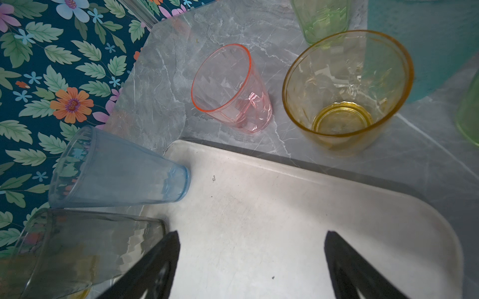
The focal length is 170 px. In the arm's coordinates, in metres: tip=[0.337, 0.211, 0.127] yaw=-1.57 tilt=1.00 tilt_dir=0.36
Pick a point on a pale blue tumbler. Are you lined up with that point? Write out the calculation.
Pale blue tumbler: pixel (107, 172)
Where the gripper would land if lowered vertically: (297, 233)
Error right in the picture ≈ -0.164 m
Error up in the picture ≈ 0.056 m
Picture right, in the arm's axes = (cos(yaw), sin(yaw)) = (cos(-1.57), sin(-1.57)) = (0.001, -1.000)
Picture up, in the arm's axes = (-sin(yaw), cos(yaw)) = (1.000, 0.001)
Move = error right · picture right + error up · picture up = -0.164 · (0.001, -1.000) + 0.056 · (1.000, 0.001) = (0.056, 0.164) m
Goal = tip + move = (0.337, 0.211) + (0.056, 0.164) = (0.393, 0.375) m
Length of the move = √(0.056² + 0.164²) = 0.173 m
Lined up (within 0.02 m)? 0.173 ≥ 0.02, so no
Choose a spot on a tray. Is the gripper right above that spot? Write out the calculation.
Tray: pixel (257, 213)
Where the gripper would land if lowered vertically: (297, 233)
Error right in the picture ≈ -0.048 m
Error up in the picture ≈ 0.021 m
Picture right, in the arm's axes = (cos(yaw), sin(yaw)) = (cos(-1.57), sin(-1.57)) = (0.001, -1.000)
Picture up, in the arm's axes = (-sin(yaw), cos(yaw)) = (1.000, 0.001)
Move = error right · picture right + error up · picture up = -0.048 · (0.001, -1.000) + 0.021 · (1.000, 0.001) = (0.021, 0.048) m
Goal = tip + move = (0.337, 0.211) + (0.021, 0.048) = (0.358, 0.259) m
Length of the move = √(0.021² + 0.048²) = 0.052 m
Lined up (within 0.02 m)? 0.052 ≥ 0.02, so no
